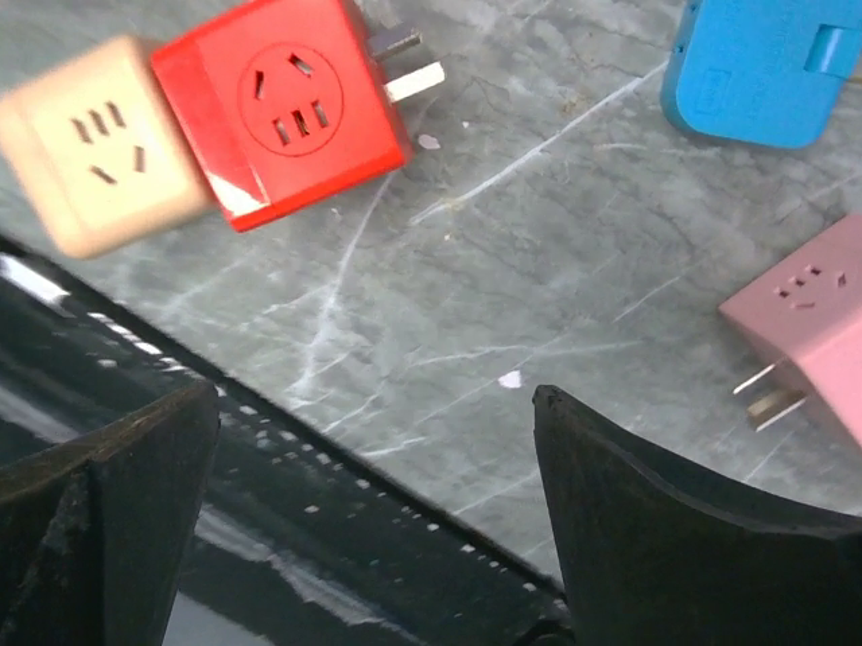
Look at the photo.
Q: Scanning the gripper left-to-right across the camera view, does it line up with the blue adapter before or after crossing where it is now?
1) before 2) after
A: 2
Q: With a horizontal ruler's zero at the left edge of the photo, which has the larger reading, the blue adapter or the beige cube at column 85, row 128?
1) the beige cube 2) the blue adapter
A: 2
